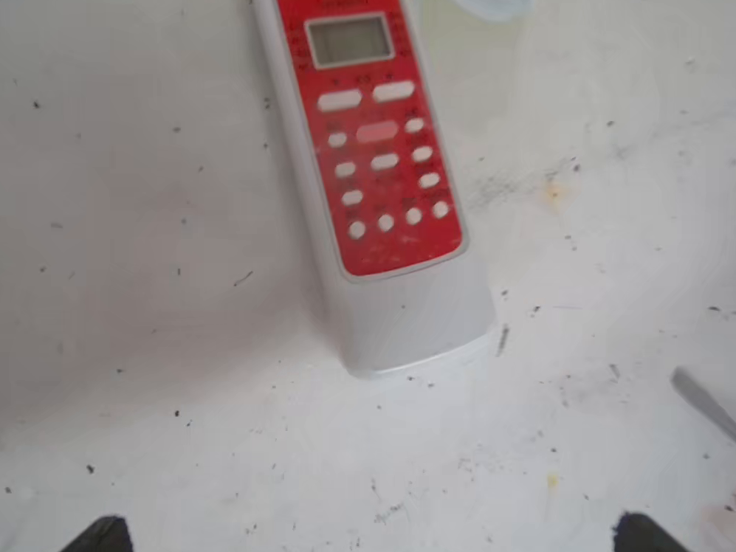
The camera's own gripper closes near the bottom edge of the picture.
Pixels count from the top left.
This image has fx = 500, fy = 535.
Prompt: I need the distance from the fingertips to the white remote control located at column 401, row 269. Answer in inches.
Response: 3.3 inches

